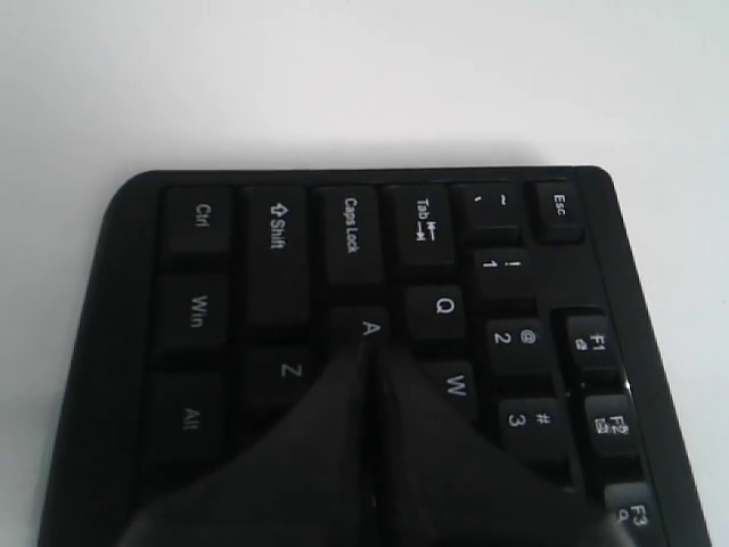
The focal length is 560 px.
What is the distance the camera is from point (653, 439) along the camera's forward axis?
13.2 cm

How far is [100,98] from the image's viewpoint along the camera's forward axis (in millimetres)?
172

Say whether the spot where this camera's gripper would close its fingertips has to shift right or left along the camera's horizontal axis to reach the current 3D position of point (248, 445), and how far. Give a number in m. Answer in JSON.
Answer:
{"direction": "left", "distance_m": 0.026}

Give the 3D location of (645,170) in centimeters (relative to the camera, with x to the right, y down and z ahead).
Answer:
(9.4, -2.7, 18.9)

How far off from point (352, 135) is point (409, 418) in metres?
0.116

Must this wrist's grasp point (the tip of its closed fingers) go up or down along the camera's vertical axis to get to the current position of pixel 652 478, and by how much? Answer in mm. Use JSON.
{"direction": "down", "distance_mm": 18}

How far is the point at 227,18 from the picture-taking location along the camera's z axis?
7.49 inches

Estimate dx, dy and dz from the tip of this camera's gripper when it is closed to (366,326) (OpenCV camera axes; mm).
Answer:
(-1, -16, 13)

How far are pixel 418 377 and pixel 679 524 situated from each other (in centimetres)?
7.8

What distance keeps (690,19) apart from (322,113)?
0.501 feet

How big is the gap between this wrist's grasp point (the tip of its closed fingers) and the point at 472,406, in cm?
2.5

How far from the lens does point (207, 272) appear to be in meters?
0.136

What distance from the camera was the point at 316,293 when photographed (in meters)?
0.137

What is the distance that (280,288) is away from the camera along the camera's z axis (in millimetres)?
135

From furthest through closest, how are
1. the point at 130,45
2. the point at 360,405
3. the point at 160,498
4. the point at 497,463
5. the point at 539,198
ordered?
the point at 130,45
the point at 539,198
the point at 160,498
the point at 360,405
the point at 497,463

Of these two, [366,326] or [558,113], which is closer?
[366,326]

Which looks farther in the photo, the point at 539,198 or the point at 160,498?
the point at 539,198

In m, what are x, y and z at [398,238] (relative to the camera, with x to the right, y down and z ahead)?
(0.009, -0.003, 0.143)

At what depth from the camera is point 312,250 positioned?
14.1 centimetres

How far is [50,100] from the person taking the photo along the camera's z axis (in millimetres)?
169

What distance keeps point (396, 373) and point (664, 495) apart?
0.252ft

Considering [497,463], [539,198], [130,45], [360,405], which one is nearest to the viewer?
[497,463]

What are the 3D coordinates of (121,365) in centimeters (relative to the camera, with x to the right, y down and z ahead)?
(-5.5, 2.6, 12.8)

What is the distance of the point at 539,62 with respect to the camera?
0.660 feet

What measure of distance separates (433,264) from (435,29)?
0.335 ft

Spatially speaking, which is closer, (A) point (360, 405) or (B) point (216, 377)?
(A) point (360, 405)

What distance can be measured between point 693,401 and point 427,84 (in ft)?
0.413
